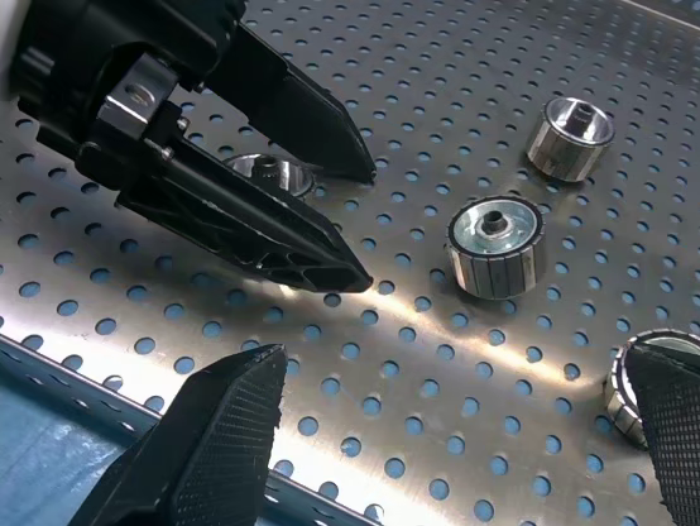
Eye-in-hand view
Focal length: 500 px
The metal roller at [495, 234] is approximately 3 cm in width.
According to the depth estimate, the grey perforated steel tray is 18 cm from the camera.
